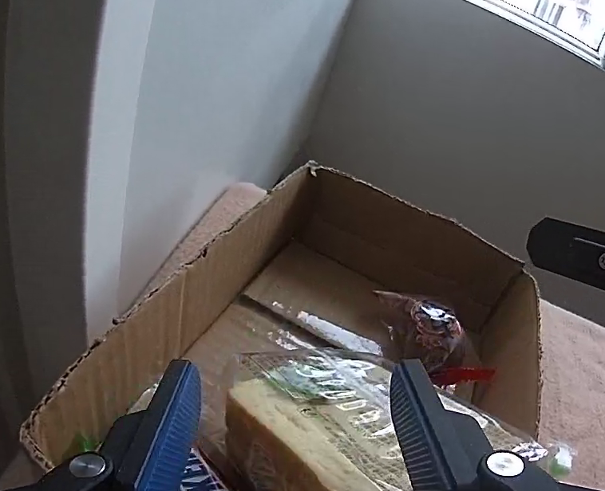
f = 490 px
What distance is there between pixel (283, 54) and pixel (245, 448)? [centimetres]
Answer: 34.8 cm
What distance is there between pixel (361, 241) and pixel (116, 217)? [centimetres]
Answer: 18.1 cm
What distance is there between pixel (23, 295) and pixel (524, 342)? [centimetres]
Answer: 26.0 cm
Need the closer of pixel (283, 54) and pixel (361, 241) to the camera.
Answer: pixel (361, 241)
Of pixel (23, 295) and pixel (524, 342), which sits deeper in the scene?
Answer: pixel (524, 342)
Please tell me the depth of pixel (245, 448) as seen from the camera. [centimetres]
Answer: 16.5 cm
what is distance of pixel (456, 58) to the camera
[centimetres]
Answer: 70.0 cm
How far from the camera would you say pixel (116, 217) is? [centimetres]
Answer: 19.7 cm
